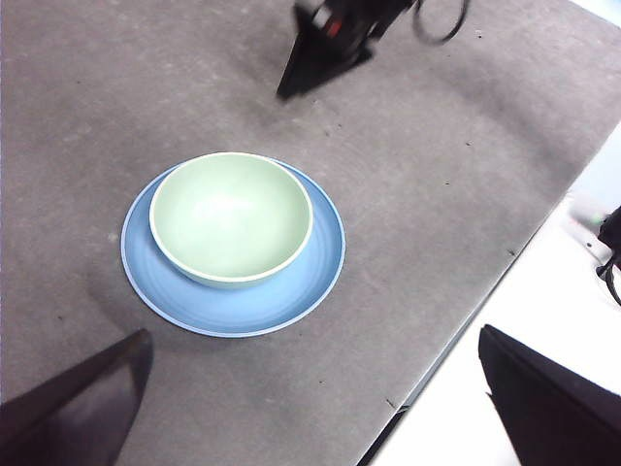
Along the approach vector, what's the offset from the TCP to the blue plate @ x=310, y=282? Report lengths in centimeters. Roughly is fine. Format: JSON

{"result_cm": 26}

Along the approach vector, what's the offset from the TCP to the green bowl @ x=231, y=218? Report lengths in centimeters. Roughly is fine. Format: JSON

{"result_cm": 31}

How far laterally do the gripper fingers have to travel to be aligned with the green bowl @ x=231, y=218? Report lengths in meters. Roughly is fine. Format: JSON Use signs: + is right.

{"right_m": -0.09}

